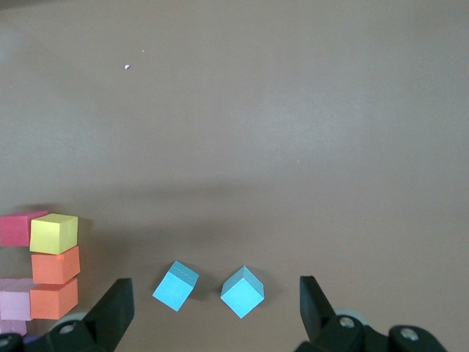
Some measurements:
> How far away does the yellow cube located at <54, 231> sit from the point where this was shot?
Around 54.5 centimeters.
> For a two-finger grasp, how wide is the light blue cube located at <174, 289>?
Around 5.8 centimeters.
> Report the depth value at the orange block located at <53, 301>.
Around 55.4 centimeters.
